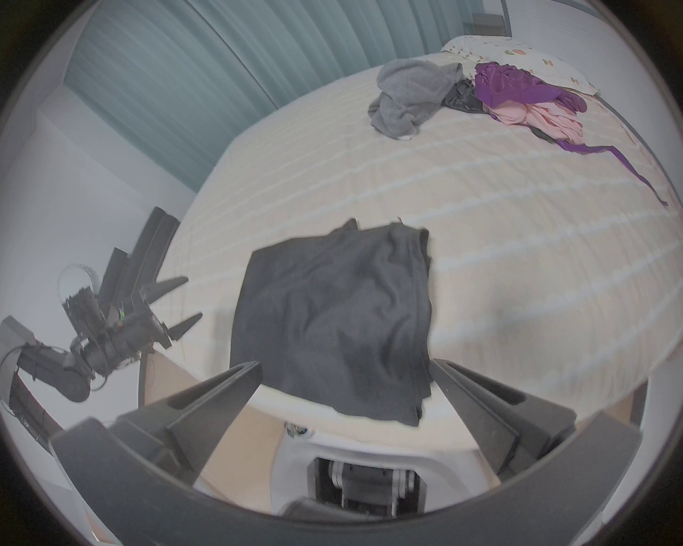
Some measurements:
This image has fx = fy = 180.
What's nearer the camera in this picture, the point at (x=232, y=398) or the point at (x=307, y=289)? point at (x=232, y=398)
The point at (x=258, y=405) and the point at (x=328, y=360): which of them is farther from the lens? point at (x=258, y=405)
Guess how far the point at (x=356, y=278) is from the lens. (Unit: inches) Digits only. 9.0
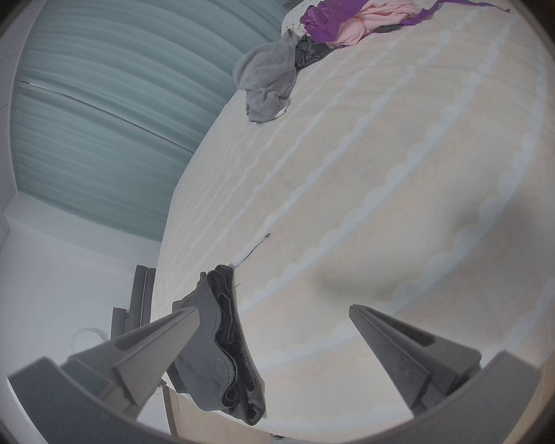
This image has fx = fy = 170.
What's nearer the camera in this picture, the point at (x=406, y=212) or the point at (x=174, y=219)? point at (x=406, y=212)
The point at (x=311, y=106) and the point at (x=292, y=244): which of them is farther from the lens? point at (x=311, y=106)
Guess how far the point at (x=391, y=213) is from the lens. (Unit: inches) Digits only. 4.8
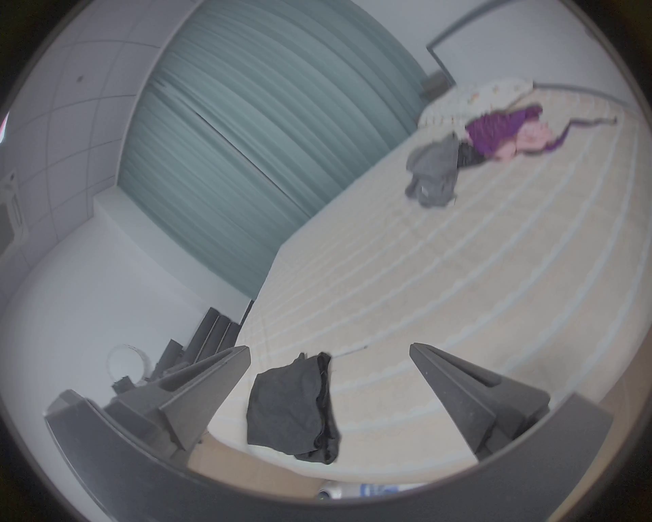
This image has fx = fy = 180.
What's nearer the camera in this picture, the point at (x=264, y=212) or the point at (x=456, y=344)? point at (x=456, y=344)
The point at (x=347, y=116) and the point at (x=374, y=182): which of them is farther from the lens? point at (x=347, y=116)
Guess how far the point at (x=485, y=288) is from the lens. (Unit: inches) Digits only. 8.7
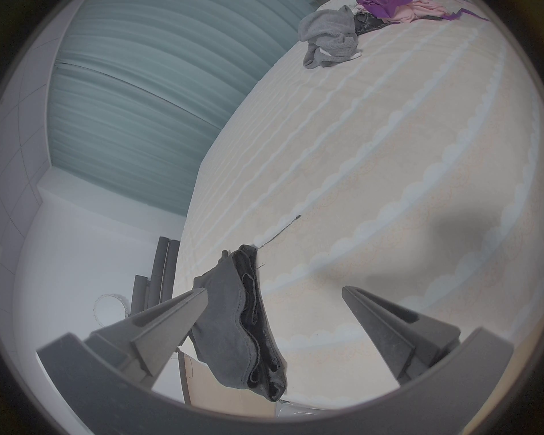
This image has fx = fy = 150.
What's nearer the camera in this picture, the point at (x=166, y=313) or the point at (x=153, y=261)? point at (x=166, y=313)
The point at (x=145, y=146) and the point at (x=313, y=108): which of them is farther from the lens? point at (x=145, y=146)
Guess how far the point at (x=299, y=168) is from the lens. (Unit: inches) Digits only. 8.8
